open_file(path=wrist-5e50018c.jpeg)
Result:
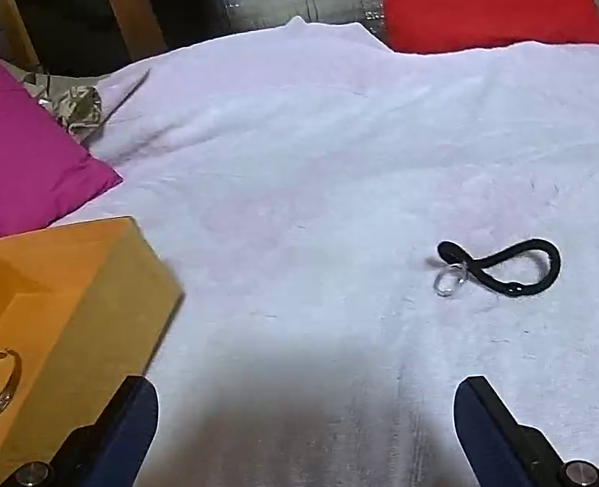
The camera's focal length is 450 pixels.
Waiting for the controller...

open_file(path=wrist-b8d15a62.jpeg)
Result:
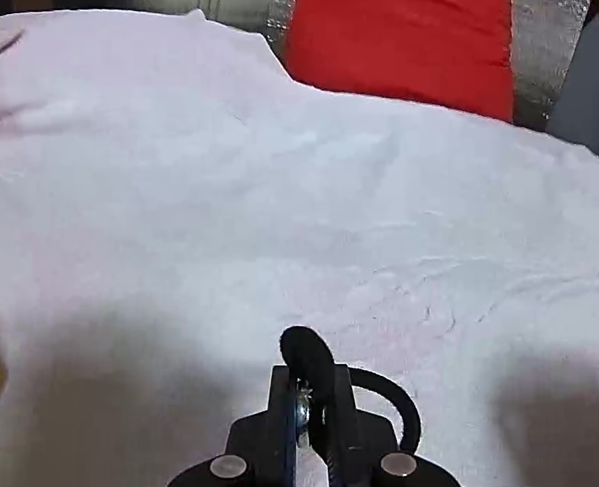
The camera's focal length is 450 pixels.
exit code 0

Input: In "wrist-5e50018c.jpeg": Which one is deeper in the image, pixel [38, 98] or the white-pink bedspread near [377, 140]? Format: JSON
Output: {"result": "pixel [38, 98]"}
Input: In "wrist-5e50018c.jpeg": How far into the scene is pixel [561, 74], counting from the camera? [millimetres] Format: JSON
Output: {"result_mm": 431}
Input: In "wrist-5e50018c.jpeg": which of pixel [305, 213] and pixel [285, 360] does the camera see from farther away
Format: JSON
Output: {"result": "pixel [305, 213]"}
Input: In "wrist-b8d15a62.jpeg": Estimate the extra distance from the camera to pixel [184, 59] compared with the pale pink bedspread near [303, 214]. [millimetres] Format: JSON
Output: {"result_mm": 158}
